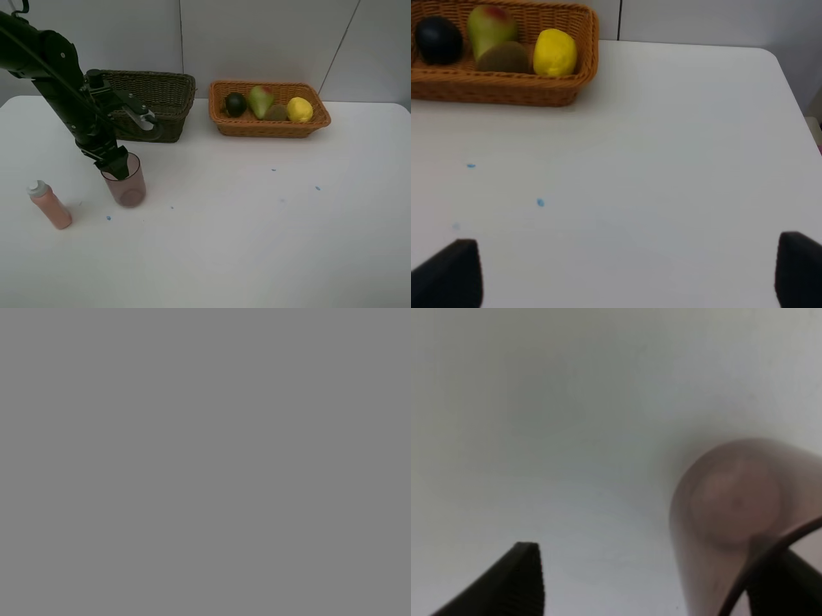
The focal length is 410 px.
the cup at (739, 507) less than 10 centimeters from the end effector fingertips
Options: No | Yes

Yes

